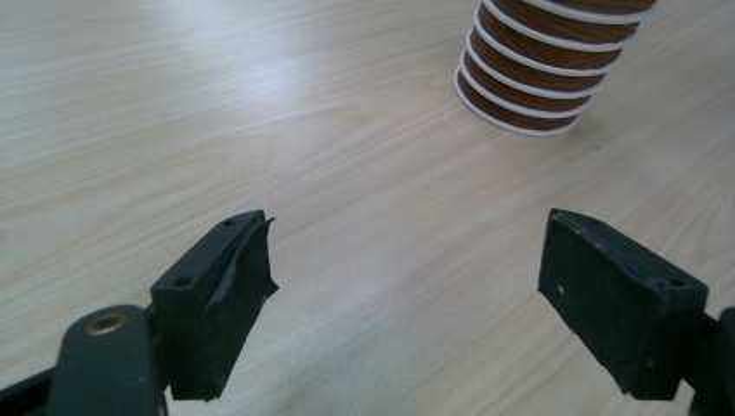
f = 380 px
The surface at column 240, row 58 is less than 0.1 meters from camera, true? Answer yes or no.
no
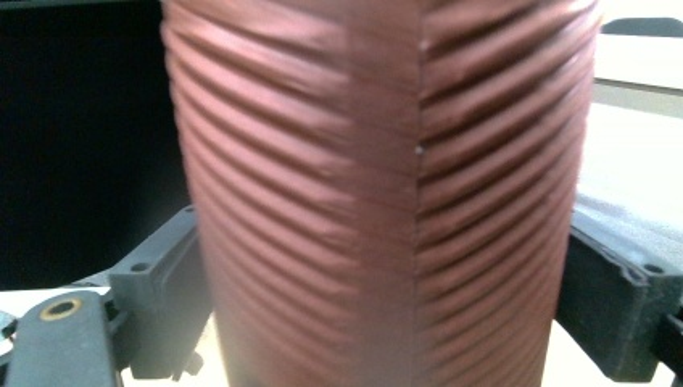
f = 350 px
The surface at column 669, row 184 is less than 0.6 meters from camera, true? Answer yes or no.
no
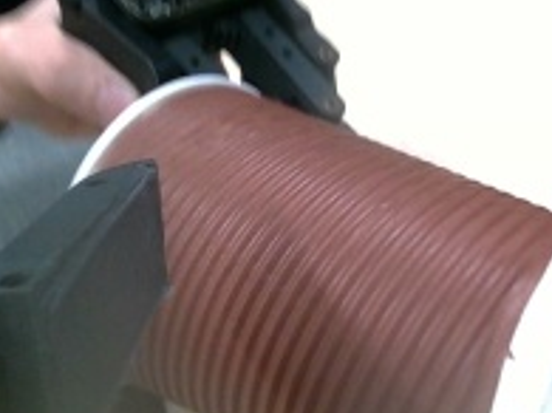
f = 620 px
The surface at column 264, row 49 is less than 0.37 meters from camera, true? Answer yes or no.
yes
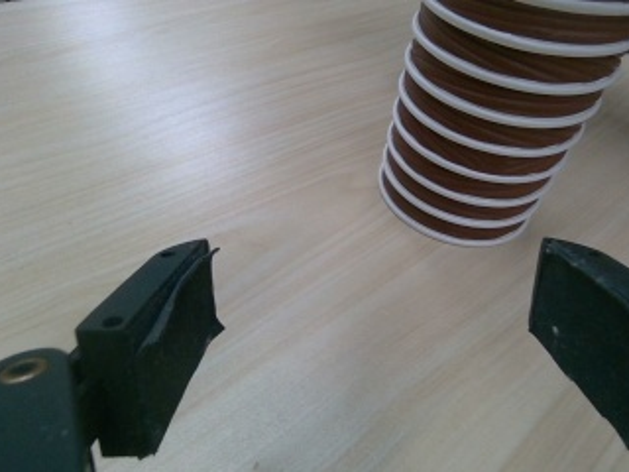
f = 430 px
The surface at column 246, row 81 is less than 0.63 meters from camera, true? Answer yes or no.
yes
